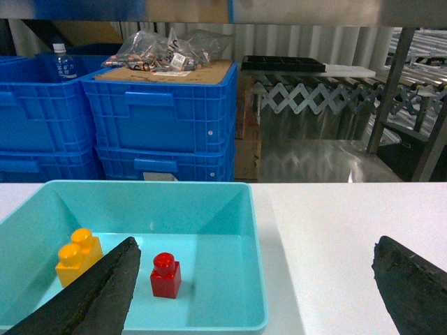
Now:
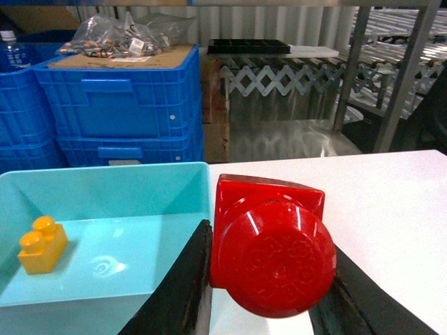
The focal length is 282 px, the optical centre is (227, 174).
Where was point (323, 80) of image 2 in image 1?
[358, 100]
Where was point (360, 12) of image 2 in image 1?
[402, 33]
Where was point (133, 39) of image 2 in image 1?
[175, 54]
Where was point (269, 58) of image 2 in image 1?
[303, 76]
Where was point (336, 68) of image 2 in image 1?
[372, 89]
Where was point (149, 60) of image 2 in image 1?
[190, 75]
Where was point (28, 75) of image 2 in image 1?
[76, 85]
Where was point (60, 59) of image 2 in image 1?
[105, 71]
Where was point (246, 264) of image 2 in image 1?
moved
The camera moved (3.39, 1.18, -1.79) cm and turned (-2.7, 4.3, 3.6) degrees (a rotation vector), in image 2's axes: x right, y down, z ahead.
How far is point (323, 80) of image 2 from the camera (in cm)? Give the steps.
Same point in image 1: (358, 100)
Lens distortion: small
Without the rotation = (358, 100) rotated by (2.7, -4.3, -3.6) degrees = (330, 81)
Parallax in x = 330 - 323 = 7 px, too small to triangulate
Depth by eye ~ 162.4 cm
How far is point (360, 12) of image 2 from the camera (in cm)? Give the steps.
Same point in image 1: (402, 33)
Lens distortion: small
Without the rotation = (402, 33) rotated by (2.7, -4.3, -3.6) degrees = (369, 12)
Parallax in x = 369 - 360 = 9 px, too small to triangulate
Depth by eye ~ 118.7 cm
